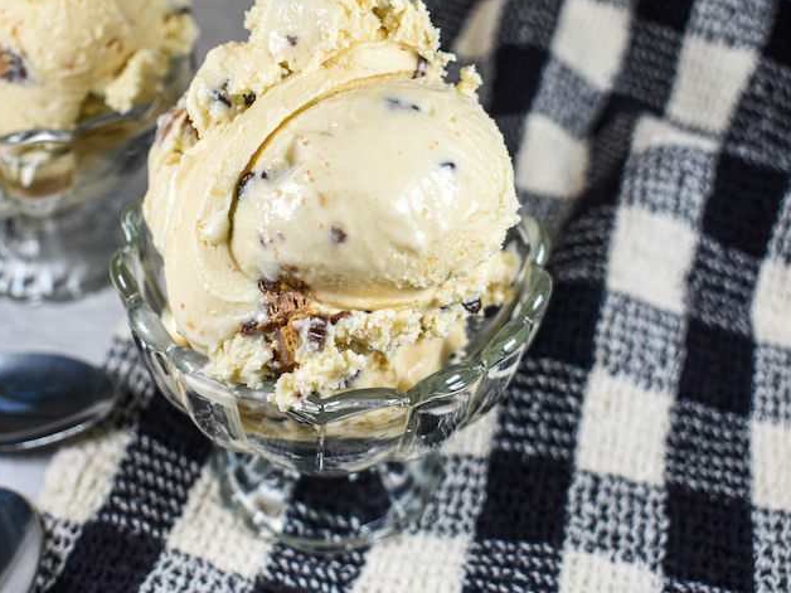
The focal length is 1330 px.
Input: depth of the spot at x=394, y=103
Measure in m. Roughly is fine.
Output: 0.30 m
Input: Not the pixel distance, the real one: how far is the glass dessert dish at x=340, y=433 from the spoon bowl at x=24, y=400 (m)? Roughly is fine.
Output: 0.11 m
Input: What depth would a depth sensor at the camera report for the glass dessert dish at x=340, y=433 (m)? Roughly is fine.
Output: 0.31 m
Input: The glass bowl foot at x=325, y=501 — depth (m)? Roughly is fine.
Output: 0.36 m
